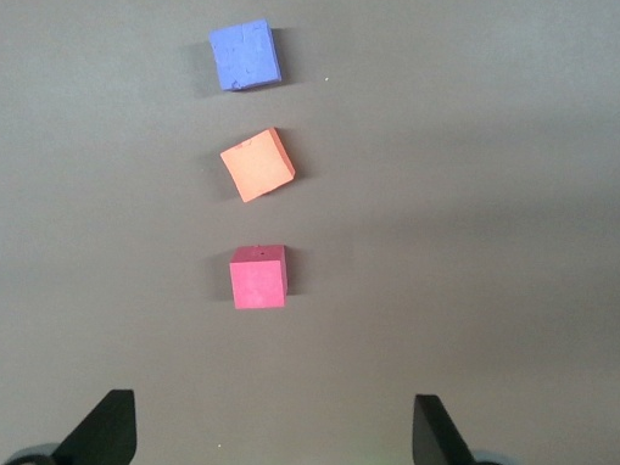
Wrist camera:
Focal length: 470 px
What depth does the camera see the surface at 234,37 at? Roughly is fine.
Answer: 0.48 m
Depth reading at the surface at 490,292? Roughly is fine.
Answer: 0.62 m
For this image, determine the depth of the surface at 461,343. Roughly is fine.
Answer: 0.64 m
Checking: how far is the surface at 169,354 from my camera right now? Roughly is fine.
Answer: 0.65 m
Camera distance of the surface at 558,106? Roughly is fine.
Answer: 0.55 m
